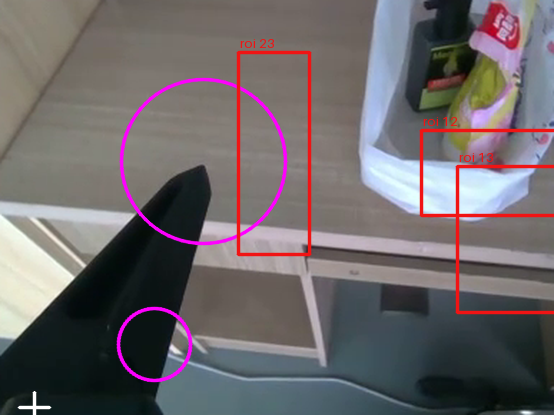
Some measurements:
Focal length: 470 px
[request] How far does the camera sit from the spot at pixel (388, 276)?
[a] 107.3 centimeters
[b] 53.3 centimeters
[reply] b
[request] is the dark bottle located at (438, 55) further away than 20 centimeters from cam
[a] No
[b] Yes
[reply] b
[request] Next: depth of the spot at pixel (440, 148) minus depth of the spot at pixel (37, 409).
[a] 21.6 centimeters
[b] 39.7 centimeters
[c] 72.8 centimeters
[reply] b
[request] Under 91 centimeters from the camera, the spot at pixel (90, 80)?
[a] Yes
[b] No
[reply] a
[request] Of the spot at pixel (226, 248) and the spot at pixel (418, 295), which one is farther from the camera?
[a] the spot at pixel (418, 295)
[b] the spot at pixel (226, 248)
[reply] a
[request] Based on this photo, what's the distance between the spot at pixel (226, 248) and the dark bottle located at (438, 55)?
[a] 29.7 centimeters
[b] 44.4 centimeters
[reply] a
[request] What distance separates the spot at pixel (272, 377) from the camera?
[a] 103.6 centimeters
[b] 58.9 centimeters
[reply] a
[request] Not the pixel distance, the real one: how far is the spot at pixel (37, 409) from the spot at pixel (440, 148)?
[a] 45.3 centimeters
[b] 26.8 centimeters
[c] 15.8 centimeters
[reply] a
